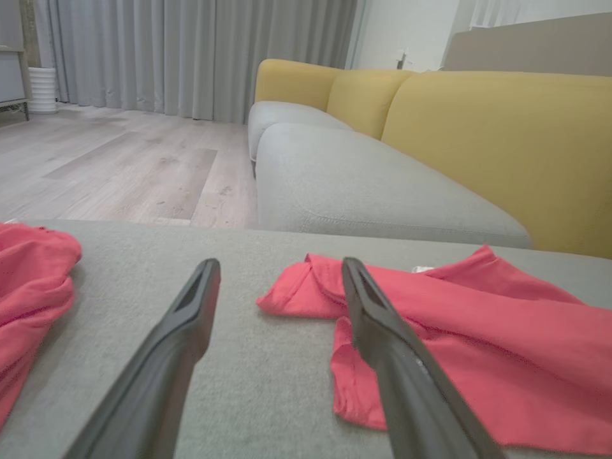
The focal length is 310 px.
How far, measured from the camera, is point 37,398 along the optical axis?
0.154 meters

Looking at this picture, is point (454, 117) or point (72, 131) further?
point (72, 131)

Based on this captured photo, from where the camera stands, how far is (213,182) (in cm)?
160.9

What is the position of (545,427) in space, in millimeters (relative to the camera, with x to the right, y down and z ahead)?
(147, 121, 191)

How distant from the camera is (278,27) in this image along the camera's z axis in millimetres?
3150

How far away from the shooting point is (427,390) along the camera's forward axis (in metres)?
0.063

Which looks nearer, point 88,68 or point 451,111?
point 451,111

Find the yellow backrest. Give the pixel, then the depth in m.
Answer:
(539,146), 0.780 m

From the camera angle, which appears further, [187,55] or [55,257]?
[187,55]

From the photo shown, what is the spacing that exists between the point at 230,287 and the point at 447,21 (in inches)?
79.10

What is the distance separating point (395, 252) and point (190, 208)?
1.057m

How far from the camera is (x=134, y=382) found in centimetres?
5.7

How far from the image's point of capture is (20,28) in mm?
2220

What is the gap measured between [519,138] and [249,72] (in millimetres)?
3022

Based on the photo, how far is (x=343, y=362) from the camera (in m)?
0.211

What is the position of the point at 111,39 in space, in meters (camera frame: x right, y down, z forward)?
(-1.878, -1.850, 2.882)

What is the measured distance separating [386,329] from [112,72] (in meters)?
3.872

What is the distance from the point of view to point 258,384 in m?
0.186
